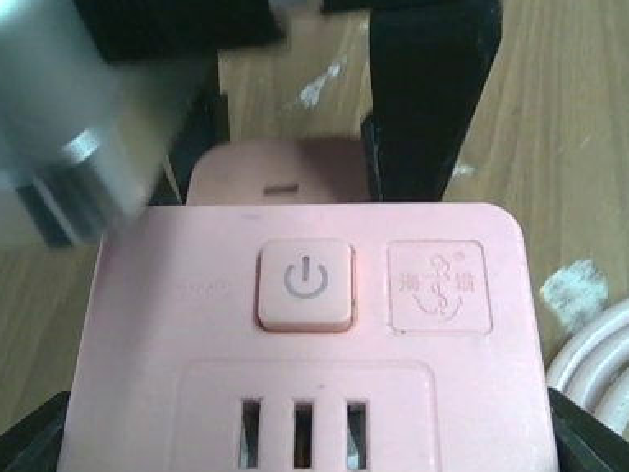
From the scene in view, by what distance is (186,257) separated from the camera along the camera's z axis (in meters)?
0.09

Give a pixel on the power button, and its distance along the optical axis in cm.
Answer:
(306, 282), 8.3 cm

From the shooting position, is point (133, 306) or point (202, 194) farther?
point (202, 194)

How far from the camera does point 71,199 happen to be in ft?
0.18

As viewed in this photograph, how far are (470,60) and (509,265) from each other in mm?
32

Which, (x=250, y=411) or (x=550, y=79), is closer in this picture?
(x=250, y=411)

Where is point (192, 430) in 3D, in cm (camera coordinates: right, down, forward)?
(-1.4, 2.3, 7.7)

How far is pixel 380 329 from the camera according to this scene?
0.267 ft

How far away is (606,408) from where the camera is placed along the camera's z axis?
0.17 metres

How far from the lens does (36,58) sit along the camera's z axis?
0.147 feet

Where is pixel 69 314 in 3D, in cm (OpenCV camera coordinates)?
(-8.1, 2.6, 21.4)

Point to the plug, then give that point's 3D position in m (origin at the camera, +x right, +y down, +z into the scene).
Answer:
[271,171], at (-0.009, -0.014, 0.138)

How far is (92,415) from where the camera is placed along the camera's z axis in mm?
79

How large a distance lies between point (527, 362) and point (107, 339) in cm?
5.3

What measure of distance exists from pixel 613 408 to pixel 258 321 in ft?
0.40

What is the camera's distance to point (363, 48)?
0.785 ft

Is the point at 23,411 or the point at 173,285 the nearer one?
the point at 173,285

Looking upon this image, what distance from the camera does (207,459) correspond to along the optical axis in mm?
75

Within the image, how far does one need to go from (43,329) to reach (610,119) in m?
0.20
